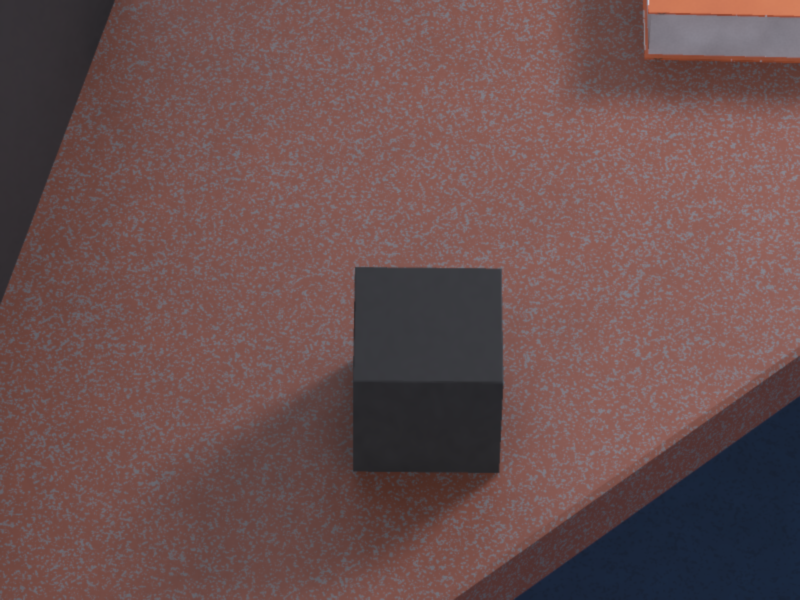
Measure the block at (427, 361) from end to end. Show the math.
True span ~ 7.1 cm
Edge pixels: (427, 268), (427, 471)
Apparent span = 471 - 268 = 203 px
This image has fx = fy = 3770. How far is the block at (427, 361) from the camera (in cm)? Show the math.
Distance = focal length * true span / apparent span = 3770 * 7.1 / 203 = 131.9 cm
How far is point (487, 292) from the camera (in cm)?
130.0
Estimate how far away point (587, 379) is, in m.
1.34
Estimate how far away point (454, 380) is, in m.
1.27
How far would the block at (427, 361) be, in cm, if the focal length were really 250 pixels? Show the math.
Distance = focal length * true span / apparent span = 250 * 7.1 / 203 = 8.7 cm
